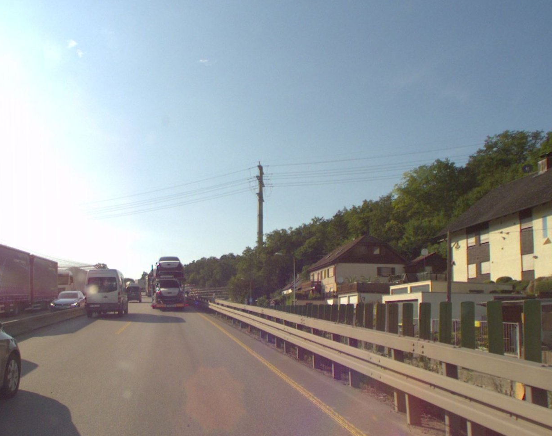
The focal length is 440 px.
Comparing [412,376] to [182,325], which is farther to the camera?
[182,325]

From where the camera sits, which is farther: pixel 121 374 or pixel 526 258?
pixel 526 258

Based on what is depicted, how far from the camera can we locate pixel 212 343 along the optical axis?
38.0 feet

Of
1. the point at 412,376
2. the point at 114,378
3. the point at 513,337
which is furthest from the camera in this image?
the point at 513,337

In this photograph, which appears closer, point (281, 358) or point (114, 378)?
point (114, 378)

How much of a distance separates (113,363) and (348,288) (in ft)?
154

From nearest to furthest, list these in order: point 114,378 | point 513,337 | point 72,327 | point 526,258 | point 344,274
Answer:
1. point 114,378
2. point 72,327
3. point 513,337
4. point 526,258
5. point 344,274

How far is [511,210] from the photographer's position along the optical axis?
41262mm

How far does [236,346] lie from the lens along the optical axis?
10944 mm

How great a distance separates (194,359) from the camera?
8.81 metres

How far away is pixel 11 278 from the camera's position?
21.9 meters

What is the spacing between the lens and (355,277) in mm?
53516

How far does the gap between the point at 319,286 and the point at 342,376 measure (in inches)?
2343

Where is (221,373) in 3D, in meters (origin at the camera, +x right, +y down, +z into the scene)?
(-0.97, 2.68, 7.42)

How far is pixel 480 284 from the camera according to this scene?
36716 millimetres

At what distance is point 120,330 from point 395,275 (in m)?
45.4

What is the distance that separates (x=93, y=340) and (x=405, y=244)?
237 feet

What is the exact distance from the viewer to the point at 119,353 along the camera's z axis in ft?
30.8

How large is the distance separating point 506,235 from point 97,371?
4137 centimetres

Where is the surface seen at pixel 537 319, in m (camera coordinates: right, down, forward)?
(3.40, 1.42, 6.93)

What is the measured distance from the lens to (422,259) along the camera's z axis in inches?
2390

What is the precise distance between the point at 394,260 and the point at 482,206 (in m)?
15.9

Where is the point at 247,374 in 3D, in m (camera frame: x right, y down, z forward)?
(-0.52, 2.64, 7.39)
